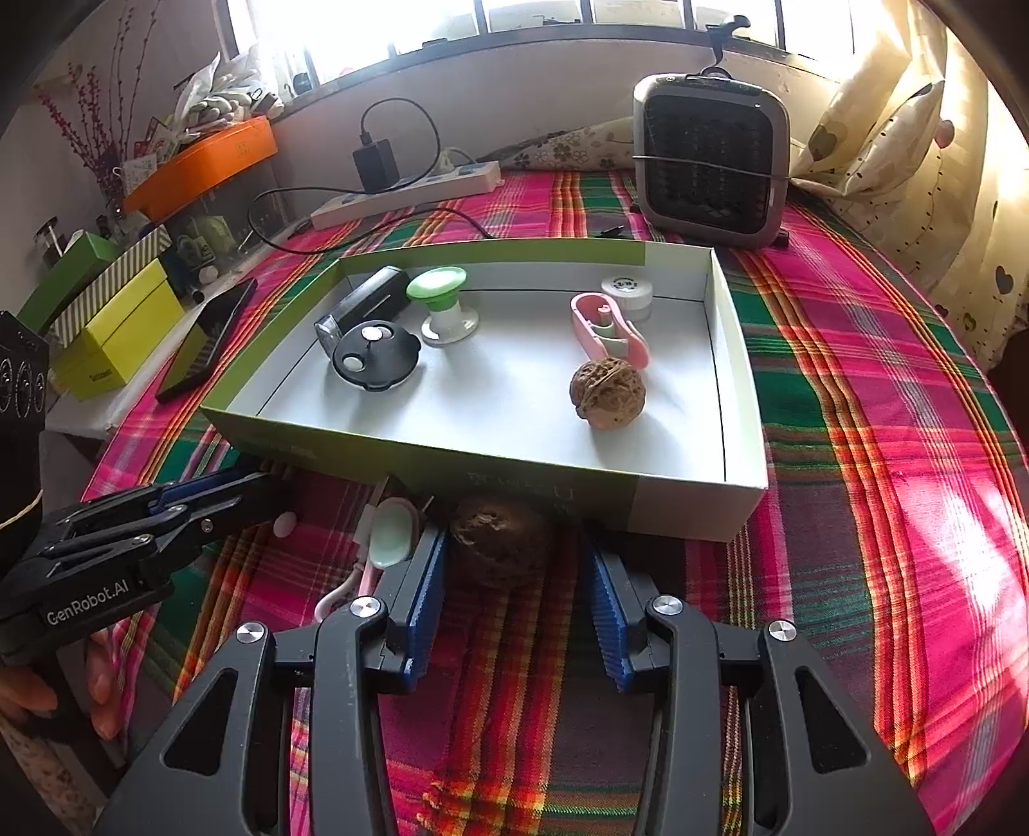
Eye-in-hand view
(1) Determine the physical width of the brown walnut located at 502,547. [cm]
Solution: It measures about 2.9cm.
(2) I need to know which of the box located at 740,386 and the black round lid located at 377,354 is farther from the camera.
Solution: It's the black round lid.
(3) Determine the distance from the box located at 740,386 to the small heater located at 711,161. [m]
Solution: approx 0.197m
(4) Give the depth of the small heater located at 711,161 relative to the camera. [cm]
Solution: It's roughly 20.2cm from the lens.
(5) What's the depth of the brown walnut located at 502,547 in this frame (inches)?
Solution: 4.1in or so.
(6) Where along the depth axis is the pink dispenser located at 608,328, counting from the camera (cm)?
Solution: I'd say 17.2cm.
